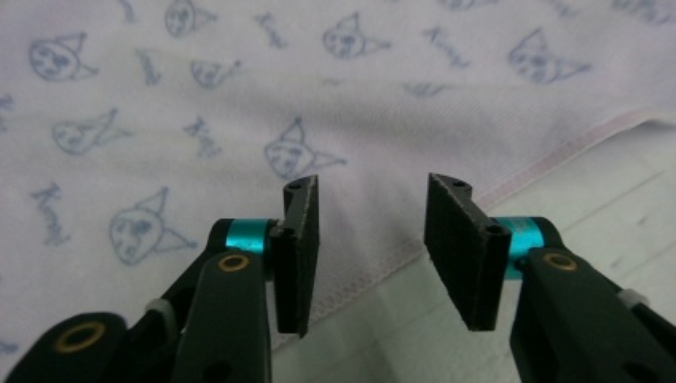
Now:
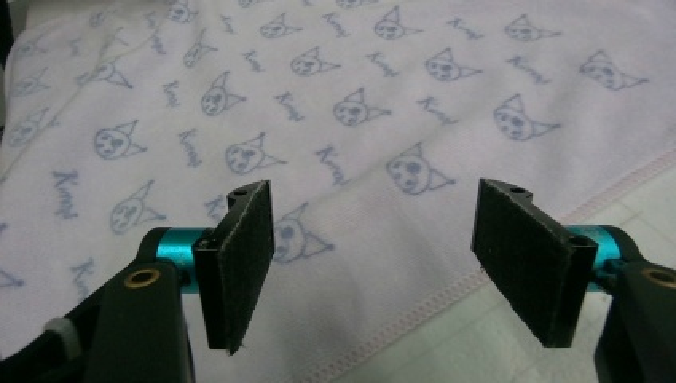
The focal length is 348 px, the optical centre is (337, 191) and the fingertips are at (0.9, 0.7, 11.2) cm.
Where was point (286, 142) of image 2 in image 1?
[266, 74]
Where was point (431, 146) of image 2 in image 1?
[436, 87]
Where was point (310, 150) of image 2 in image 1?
[294, 85]
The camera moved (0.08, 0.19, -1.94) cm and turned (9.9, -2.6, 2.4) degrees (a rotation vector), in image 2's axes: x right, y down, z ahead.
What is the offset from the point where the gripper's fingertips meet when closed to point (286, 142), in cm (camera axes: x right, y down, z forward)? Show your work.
Same point in image 1: (266, 74)
Lens distortion: small
Without the rotation = (266, 74) rotated by (-9.9, 2.6, -2.4) degrees = (281, 141)
Parallax in x = 281 - 286 = -5 px, too small to triangulate
Depth by eye ≈ 17.2 cm
Right of the camera = (x - centre x) · depth / focal length = (286 - 337) · 17.2 / 348 = -2.5 cm
Down from the camera = (y - centre y) · depth / focal length = (142 - 191) · 17.2 / 348 = -2.4 cm
Offset = (right, down, depth) - fingertips = (-2.5, -2.4, 17.2) - (0.9, 0.7, 11.2) = (-3.4, -3.1, 6.0) cm
Is that point where the fingertips would close? no
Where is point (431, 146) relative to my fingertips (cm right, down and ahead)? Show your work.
Same point in image 1: (436, 87)
Lens distortion: small
Without the rotation = (436, 87) rotated by (-9.9, 2.6, -2.4) degrees = (446, 145)
Parallax in x = 446 - 431 = 15 px
Pixels from centre = 446 - 337 = 109 px
Depth = (focal length · move right - pixels from centre · move ahead) / parallax = (348 · 0.08 - 109 · (-1.94)) / 15 = (27.84 - (-211.46)) / 15 = 239.3 / 15 = 16.0 cm
Right of the camera = (x - centre x) · depth / focal length = (431 - 337) · 16.0 / 348 = 4.3 cm
Down from the camera = (y - centre y) · depth / focal length = (146 - 191) · 16.0 / 348 = -2.1 cm
Offset = (right, down, depth) - fingertips = (4.3, -2.1, 16.0) - (0.9, 0.7, 11.2) = (3.4, -2.8, 4.8) cm
Is that point where the fingertips would close? no
